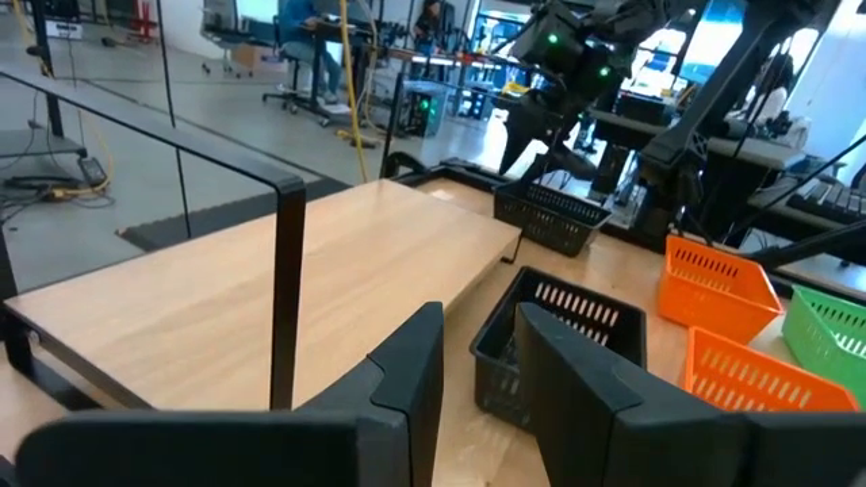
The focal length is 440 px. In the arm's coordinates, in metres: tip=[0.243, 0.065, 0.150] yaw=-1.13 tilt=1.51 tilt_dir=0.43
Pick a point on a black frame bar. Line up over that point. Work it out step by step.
Black frame bar: at (223, 156)
Spot straight below the gripper: below the picture
Offset right in the picture ~ -0.081 m
Offset up in the picture ~ 0.043 m
Picture right, in the arm's axes = (cos(yaw), sin(yaw)) = (cos(-1.13), sin(-1.13)) = (0.427, -0.904)
Picture up, in the arm's axes = (-sin(yaw), cos(yaw)) = (0.904, 0.427)
Move = offset right * picture right + offset up * picture up = -0.081 * (0.427, -0.904) + 0.043 * (0.904, 0.427) = (0.004, 0.092) m
Target = tip + move = (0.243, 0.065) + (0.004, 0.092) = (0.247, 0.157) m
Length of the move = sqrt(0.004**2 + 0.092**2) = 0.092 m
Lined up already (within 0.02 m)? 0.092 >= 0.02, so no
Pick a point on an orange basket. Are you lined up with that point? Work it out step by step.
Orange basket: at (735, 378)
Spot straight below the gripper: below the picture
Offset right in the picture ~ 0.271 m
Offset up in the picture ~ 0.194 m
Picture right, in the arm's axes = (cos(yaw), sin(yaw)) = (cos(-1.13), sin(-1.13)) = (0.427, -0.904)
Picture up, in the arm's axes = (-sin(yaw), cos(yaw)) = (0.904, 0.427)
Move = offset right * picture right + offset up * picture up = 0.271 * (0.427, -0.904) + 0.194 * (0.904, 0.427) = (0.291, -0.162) m
Target = tip + move = (0.243, 0.065) + (0.291, -0.162) = (0.534, -0.097) m
Length of the move = sqrt(0.291**2 + (-0.162)**2) = 0.333 m
Lined up (within 0.02 m)? 0.333 >= 0.02, so no
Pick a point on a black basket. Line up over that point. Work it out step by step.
Black basket: at (609, 319)
Spot straight below the gripper: below the picture
Offset right in the picture ~ 0.176 m
Offset up in the picture ~ 0.244 m
Picture right, in the arm's axes = (cos(yaw), sin(yaw)) = (cos(-1.13), sin(-1.13)) = (0.427, -0.904)
Picture up, in the arm's axes = (-sin(yaw), cos(yaw)) = (0.904, 0.427)
Move = offset right * picture right + offset up * picture up = 0.176 * (0.427, -0.904) + 0.244 * (0.904, 0.427) = (0.296, -0.055) m
Target = tip + move = (0.243, 0.065) + (0.296, -0.055) = (0.539, 0.010) m
Length of the move = sqrt(0.296**2 + (-0.055)**2) = 0.301 m
Lined up already (within 0.02 m)? 0.301 >= 0.02, so no
